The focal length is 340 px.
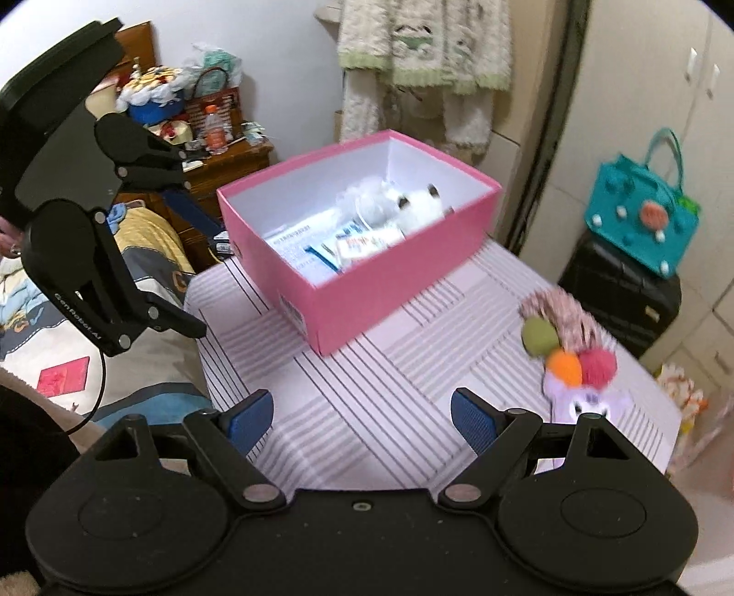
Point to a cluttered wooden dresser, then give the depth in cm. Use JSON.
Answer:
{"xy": [216, 160], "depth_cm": 92.8}

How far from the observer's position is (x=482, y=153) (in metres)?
1.153

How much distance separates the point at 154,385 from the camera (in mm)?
555

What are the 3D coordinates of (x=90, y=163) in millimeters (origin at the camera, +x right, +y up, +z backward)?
(-153, 87, -132)

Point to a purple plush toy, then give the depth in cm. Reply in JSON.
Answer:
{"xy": [583, 404], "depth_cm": 27.5}

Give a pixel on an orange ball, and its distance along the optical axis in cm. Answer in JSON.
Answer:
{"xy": [565, 366], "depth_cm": 30.5}

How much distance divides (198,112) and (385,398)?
1170mm

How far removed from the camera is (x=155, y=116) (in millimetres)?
812

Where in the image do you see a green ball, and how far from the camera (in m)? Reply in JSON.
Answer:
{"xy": [541, 335], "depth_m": 0.332}

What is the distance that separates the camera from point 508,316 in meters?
0.385

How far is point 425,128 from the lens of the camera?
1265mm

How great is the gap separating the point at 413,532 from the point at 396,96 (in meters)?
1.559

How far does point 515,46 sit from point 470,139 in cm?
40.8

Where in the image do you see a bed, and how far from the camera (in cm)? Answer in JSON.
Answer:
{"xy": [137, 247], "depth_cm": 77.5}

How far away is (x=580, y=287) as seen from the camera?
78.8 cm

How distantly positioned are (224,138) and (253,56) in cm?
44.5

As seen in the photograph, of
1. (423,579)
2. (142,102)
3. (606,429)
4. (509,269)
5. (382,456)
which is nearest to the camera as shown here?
(423,579)

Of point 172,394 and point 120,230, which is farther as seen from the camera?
point 120,230

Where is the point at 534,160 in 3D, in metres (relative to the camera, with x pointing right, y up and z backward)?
(0.443, 0.399, -0.727)

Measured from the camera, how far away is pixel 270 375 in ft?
1.080

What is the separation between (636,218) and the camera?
603 mm

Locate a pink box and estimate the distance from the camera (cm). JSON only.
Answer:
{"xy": [367, 302], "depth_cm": 32.8}

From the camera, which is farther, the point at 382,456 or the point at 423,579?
the point at 382,456
